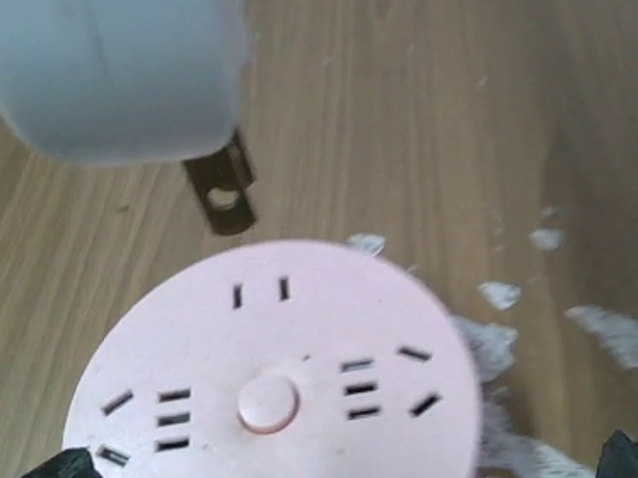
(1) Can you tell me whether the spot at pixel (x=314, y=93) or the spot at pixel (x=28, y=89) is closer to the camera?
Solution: The spot at pixel (x=28, y=89).
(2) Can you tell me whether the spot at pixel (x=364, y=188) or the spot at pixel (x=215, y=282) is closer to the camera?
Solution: The spot at pixel (x=215, y=282).
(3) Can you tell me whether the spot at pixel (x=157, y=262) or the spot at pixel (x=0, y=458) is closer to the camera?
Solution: The spot at pixel (x=0, y=458).
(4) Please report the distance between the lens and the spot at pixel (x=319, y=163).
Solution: About 251 millimetres.
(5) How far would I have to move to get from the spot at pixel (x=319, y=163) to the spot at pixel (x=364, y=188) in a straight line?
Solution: About 22 millimetres.
